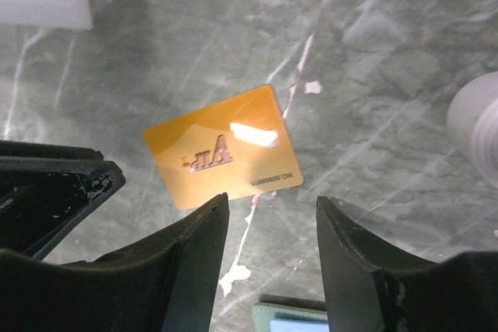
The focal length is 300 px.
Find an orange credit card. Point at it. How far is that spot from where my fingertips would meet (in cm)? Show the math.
Where the fingertips would meet: pixel (270, 201), depth ~ 14.9 cm
Orange credit card: pixel (222, 149), depth ~ 16.6 cm
Ahead = object depth - fingertip depth = 16.6 - 14.9 = 1.7 cm
Right of the fingertips ~ -2.7 cm
Down from the fingertips ~ -2.6 cm
Total distance = sqrt(ahead**2 + right**2 + down**2) = sqrt(1.7**2 + (-2.7)**2 + (-2.6)**2) = 4.1 cm
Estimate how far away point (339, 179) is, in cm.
15.3
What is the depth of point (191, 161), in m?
0.174
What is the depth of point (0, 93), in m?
0.198
